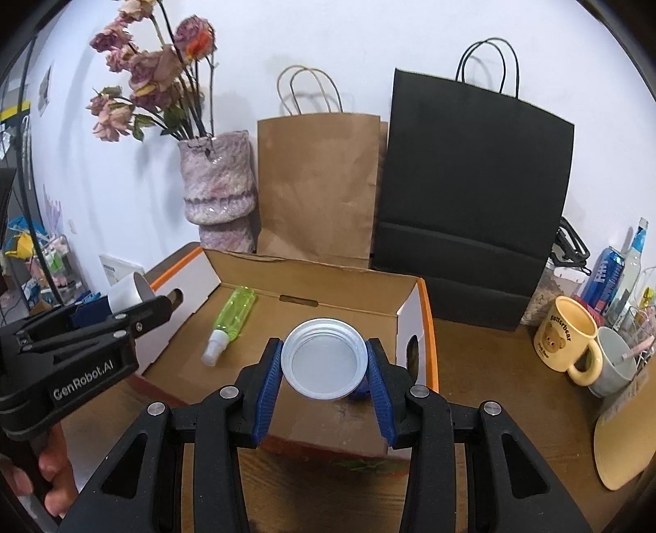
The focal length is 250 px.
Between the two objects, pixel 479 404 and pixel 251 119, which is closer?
pixel 479 404

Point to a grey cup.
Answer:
[615, 365]

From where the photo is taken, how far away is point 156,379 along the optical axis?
0.732ft

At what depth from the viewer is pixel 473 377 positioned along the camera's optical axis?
0.246 m

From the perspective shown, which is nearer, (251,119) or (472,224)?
(472,224)

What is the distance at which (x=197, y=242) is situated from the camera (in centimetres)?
52.8

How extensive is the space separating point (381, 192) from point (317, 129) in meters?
0.135

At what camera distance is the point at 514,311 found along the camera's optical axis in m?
0.292

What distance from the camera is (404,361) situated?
24.4 cm

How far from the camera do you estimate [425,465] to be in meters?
0.042

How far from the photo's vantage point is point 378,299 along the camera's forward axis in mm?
326

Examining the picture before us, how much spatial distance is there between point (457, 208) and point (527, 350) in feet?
0.770

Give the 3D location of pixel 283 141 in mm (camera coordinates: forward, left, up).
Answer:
(338, 62, 206)

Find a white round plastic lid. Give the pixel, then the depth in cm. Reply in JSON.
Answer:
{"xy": [324, 358], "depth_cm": 10.7}

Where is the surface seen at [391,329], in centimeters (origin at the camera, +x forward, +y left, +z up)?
(31.5, -8.6, -6.7)

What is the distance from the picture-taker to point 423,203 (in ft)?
0.898

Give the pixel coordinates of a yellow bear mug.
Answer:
(568, 336)

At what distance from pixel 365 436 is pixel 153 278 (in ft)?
1.443

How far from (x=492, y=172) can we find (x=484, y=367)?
0.776 ft

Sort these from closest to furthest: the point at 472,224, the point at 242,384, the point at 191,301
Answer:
the point at 242,384 → the point at 472,224 → the point at 191,301
